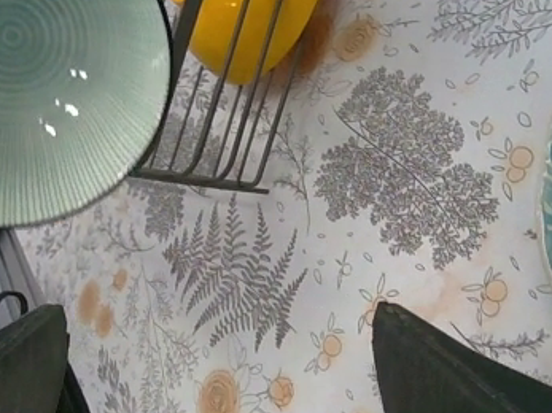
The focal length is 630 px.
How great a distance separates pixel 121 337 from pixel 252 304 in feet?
0.519

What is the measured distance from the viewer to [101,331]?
520 millimetres

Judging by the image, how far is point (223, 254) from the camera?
1.386 feet

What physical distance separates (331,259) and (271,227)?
5.8 centimetres

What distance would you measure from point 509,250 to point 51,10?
0.206 metres

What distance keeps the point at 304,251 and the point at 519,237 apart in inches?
5.02

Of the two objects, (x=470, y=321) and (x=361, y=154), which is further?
(x=361, y=154)

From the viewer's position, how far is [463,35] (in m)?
0.327

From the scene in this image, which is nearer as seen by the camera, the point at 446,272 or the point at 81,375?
the point at 446,272

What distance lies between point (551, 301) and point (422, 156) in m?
0.099

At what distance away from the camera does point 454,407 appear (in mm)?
98

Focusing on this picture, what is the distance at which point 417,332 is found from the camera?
120 mm

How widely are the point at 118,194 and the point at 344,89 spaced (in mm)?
265

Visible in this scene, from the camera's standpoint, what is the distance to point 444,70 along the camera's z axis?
33.0 cm

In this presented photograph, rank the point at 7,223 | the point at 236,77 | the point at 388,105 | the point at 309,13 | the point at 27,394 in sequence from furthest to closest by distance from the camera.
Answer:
the point at 236,77 → the point at 309,13 → the point at 388,105 → the point at 7,223 → the point at 27,394

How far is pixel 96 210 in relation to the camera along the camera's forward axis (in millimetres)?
587

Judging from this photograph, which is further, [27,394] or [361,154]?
[361,154]

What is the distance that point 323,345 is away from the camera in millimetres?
337

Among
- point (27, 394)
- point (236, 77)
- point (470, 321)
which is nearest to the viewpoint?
point (27, 394)

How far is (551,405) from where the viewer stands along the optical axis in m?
0.086

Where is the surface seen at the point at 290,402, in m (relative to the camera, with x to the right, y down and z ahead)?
(0.008, 0.109, 0.342)

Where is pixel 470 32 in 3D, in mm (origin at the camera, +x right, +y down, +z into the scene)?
(96, -86, 324)

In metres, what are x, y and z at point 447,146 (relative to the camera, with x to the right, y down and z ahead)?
(0.083, -0.029, 0.314)
